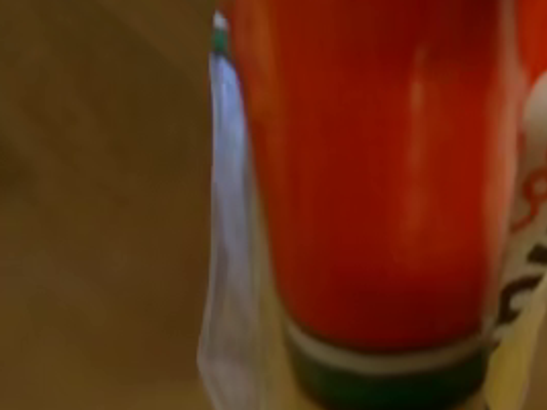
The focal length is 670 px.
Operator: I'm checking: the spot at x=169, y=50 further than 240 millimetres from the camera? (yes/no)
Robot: yes
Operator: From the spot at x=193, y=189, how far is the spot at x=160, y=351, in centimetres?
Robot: 8.8 centimetres
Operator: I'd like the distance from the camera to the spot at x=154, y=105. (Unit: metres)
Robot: 0.385 metres
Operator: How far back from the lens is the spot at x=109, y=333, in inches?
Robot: 13.9 inches
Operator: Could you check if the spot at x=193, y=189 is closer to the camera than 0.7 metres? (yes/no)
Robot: yes
